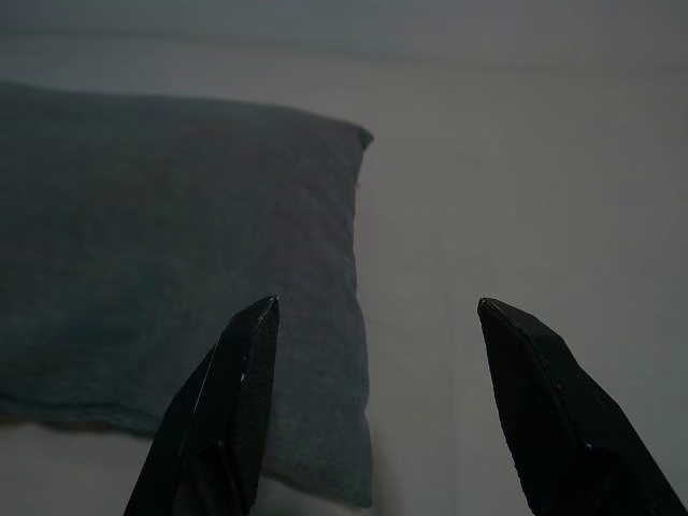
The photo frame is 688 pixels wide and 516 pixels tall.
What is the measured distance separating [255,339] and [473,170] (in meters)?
0.427

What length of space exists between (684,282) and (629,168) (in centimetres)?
19.3

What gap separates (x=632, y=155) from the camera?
0.521m

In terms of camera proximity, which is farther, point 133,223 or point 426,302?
point 426,302

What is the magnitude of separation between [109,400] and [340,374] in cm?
10.2

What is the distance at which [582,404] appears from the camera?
73 mm

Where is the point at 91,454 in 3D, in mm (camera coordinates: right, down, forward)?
(-129, 102, 221)

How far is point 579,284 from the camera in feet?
1.142

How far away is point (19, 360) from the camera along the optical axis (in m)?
0.189

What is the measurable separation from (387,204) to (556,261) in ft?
0.507

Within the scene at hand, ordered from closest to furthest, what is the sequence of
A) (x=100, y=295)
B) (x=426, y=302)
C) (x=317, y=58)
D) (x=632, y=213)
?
(x=100, y=295) < (x=426, y=302) < (x=632, y=213) < (x=317, y=58)

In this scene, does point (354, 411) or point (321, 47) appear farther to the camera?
point (321, 47)

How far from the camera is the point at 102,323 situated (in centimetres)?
19.2

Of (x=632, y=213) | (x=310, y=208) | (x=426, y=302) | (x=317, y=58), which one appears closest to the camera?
(x=310, y=208)

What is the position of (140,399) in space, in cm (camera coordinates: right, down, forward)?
(-8.8, 6.3, 18.8)

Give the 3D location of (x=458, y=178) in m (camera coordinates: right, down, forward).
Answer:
(0.120, -0.079, 0.454)

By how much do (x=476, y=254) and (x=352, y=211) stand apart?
0.429 feet

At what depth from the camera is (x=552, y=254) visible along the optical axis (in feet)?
1.228

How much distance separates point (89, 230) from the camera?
0.210m

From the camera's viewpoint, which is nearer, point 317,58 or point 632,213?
point 632,213

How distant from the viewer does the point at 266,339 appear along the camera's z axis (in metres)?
0.097

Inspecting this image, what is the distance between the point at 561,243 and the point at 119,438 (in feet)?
1.204

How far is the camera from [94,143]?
24.6 cm
